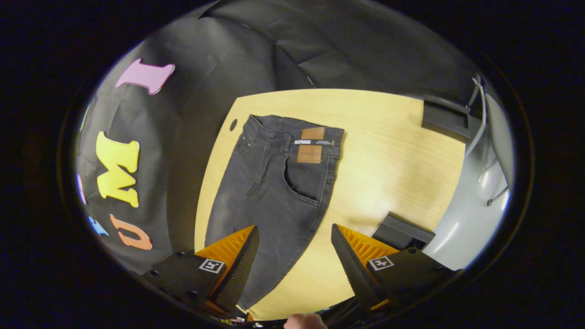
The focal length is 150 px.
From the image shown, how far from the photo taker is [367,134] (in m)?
0.19

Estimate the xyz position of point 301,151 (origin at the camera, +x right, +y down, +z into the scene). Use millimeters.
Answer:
(15, -33, 246)

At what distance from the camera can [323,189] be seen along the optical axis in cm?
21.6

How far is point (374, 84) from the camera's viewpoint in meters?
0.64

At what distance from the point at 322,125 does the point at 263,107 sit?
22.3cm

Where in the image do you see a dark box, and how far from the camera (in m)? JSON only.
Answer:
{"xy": [401, 232], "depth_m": 0.124}

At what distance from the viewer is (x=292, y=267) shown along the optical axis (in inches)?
8.86

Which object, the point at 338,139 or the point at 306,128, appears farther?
the point at 306,128

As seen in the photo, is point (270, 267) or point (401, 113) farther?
point (270, 267)

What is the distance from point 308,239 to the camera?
0.713 feet

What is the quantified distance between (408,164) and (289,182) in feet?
0.64

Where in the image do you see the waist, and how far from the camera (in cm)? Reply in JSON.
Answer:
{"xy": [297, 130], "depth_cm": 26.3}

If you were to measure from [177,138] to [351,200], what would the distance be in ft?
2.08

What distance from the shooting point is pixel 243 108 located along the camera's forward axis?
0.46 m

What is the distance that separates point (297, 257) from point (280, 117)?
0.33m

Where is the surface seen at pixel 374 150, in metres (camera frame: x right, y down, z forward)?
(0.116, -0.029, 0.185)

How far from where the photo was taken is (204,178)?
1.898 feet

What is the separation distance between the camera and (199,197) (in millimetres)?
608

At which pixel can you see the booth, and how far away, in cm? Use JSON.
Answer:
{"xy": [219, 69], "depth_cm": 41.8}

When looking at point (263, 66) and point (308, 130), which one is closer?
point (308, 130)
